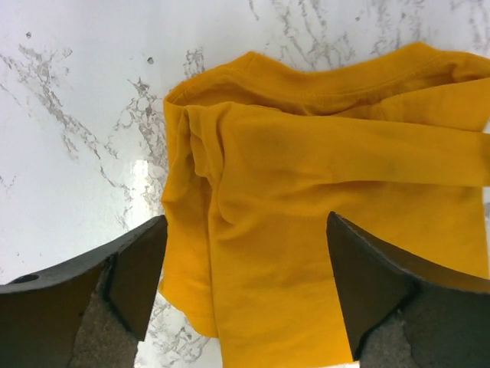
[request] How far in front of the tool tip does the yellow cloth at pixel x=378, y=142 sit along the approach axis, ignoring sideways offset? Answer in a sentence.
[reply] In the pointing direction, the distance still to close between the jaws and the yellow cloth at pixel x=378, y=142 is 6 cm.
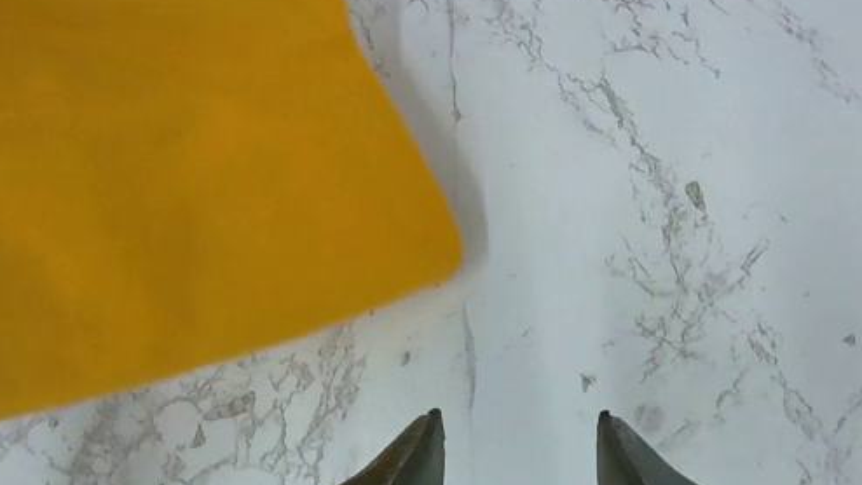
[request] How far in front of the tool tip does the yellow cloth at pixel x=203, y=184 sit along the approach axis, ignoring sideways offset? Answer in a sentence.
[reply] In the pointing direction, the distance still to close between the jaws and the yellow cloth at pixel x=203, y=184 is 16 cm.
